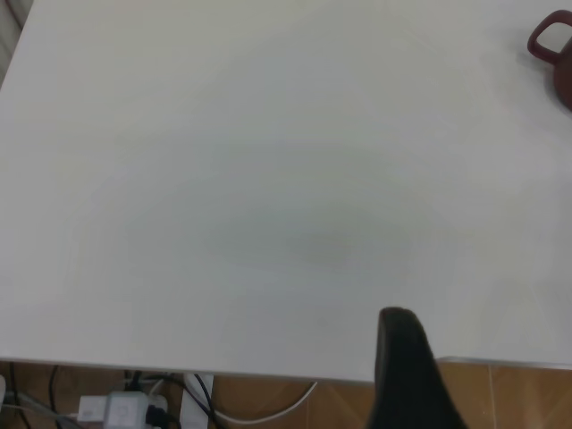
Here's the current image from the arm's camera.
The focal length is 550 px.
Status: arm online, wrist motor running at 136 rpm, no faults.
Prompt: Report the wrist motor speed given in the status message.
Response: The wrist motor is running at 136 rpm.

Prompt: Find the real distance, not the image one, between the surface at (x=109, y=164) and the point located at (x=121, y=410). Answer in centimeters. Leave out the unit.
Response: 72.2

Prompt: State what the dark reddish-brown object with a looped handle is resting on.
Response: It is resting on the white table.

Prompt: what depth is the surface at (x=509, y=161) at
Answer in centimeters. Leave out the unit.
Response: 53.5

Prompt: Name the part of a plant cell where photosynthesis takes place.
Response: Photosynthesis takes place in the chloroplasts.

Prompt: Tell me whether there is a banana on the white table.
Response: No, there isn't.

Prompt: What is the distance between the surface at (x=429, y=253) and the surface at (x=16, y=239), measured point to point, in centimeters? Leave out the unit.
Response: 37.3

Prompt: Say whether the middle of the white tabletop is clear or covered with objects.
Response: The middle of the tabletop is clear.

